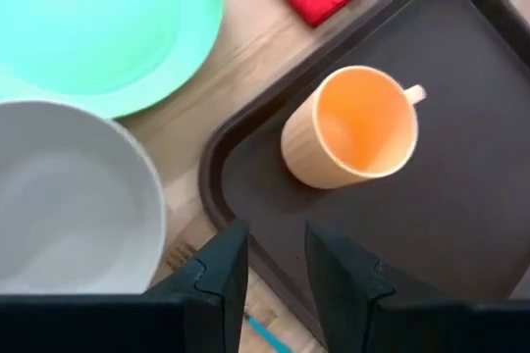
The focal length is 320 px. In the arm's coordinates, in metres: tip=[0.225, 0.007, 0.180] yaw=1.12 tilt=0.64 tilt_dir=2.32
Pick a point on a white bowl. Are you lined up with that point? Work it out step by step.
White bowl: at (43, 205)
Going straight down, the gripper lands at: (209, 248)
Gap right in the image: about -0.137 m
Gap up in the image: about 0.034 m
Image right, in the arm's axes = (cos(yaw), sin(yaw)) = (cos(1.12), sin(1.12)) = (0.436, 0.900)
Image up, in the arm's axes = (-sin(yaw), cos(yaw)) = (-0.900, 0.436)
Move = gap right * image right + gap up * image up = -0.137 * (0.436, 0.900) + 0.034 * (-0.900, 0.436) = (-0.090, -0.108) m
New position = tip + move = (0.225, 0.007) + (-0.090, -0.108) = (0.135, -0.101) m
Distance to move = sqrt((-0.090)^2 + (-0.108)^2) = 0.141 m
Lined up (within 0.02 m)? 0.141 >= 0.02, so no
